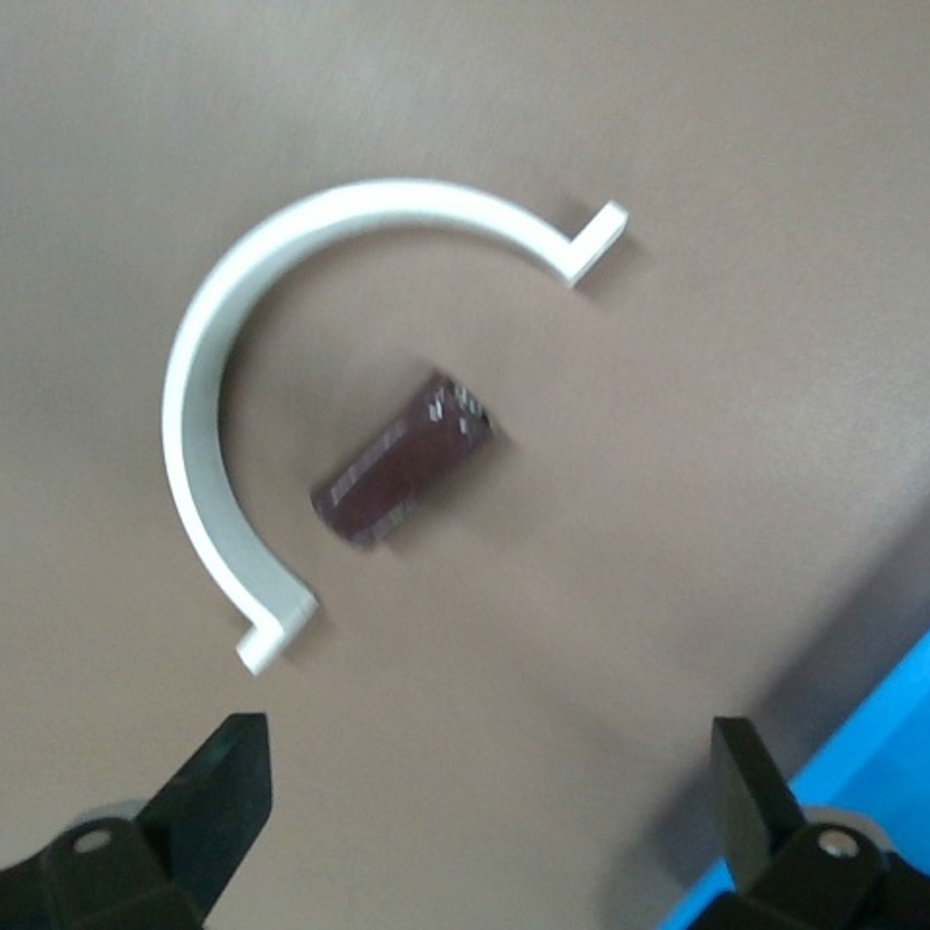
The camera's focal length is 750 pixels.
If this picture were rotated 90 degrees counterclockwise, which of the brown capacitor at (x=442, y=425) or the white curved bracket at (x=248, y=572) would be further left?
the brown capacitor

I want to add a text label beside the white curved bracket at (x=248, y=572) on its side away from the gripper. Should it go to the right or left of the white curved bracket at (x=248, y=572)?
left

Which way, left or right in the camera's view, would the brown capacitor at (x=442, y=425) move if kicked on the side turned toward the white curved bracket at (x=248, y=572)?
right

